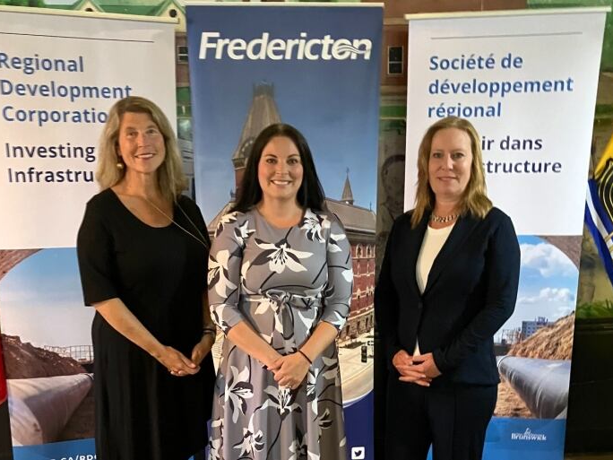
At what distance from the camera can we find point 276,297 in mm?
1781

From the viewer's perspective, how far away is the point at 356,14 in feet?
7.32

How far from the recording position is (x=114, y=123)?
2.01 meters

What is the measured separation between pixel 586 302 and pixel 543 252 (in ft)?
2.03

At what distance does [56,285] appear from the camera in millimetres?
2352

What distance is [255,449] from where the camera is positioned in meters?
1.83

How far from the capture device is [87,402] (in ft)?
8.22

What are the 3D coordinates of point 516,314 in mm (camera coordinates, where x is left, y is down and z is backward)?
(-1059, 425, -2514)

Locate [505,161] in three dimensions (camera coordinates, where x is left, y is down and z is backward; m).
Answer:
(-0.95, -0.33, -2.38)

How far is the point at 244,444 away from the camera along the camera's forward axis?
6.07 ft

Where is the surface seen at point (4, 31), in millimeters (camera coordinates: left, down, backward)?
(1298, -852, -2123)

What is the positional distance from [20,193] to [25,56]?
23.8 inches

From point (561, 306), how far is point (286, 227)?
1.58 m

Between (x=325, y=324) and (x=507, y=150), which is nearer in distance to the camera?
(x=325, y=324)

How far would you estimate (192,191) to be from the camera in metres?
2.40

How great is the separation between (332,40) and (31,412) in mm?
2314

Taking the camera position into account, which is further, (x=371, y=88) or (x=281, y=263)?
(x=371, y=88)

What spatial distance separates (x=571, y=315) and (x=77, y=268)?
8.03 ft

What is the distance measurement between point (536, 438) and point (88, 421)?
2326 millimetres

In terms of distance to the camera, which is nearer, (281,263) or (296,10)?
(281,263)

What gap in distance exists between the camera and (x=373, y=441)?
266 cm
